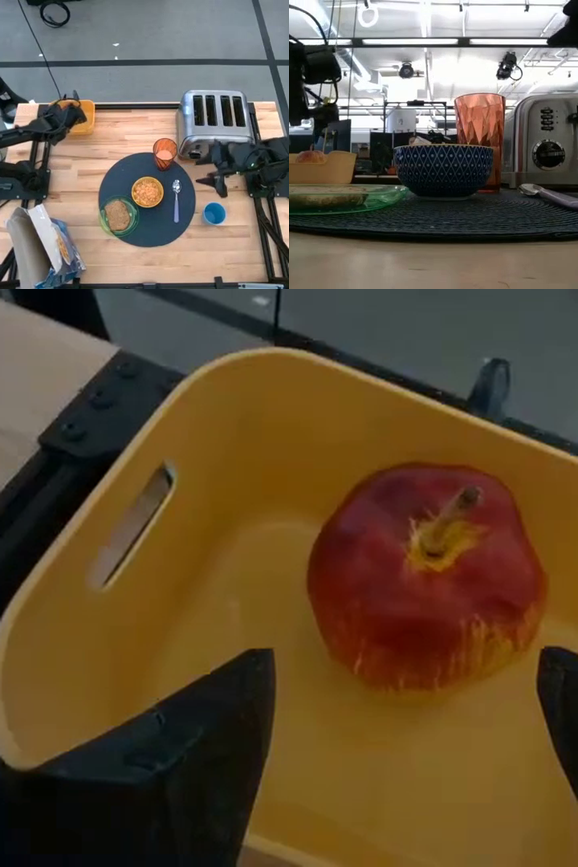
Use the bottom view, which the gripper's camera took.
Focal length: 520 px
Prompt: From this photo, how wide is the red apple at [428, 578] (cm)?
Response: 6.6 cm

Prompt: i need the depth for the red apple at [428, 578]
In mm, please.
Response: 142 mm

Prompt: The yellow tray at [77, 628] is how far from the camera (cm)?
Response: 14.4 cm

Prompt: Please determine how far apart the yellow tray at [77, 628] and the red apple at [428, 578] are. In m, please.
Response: 0.098 m

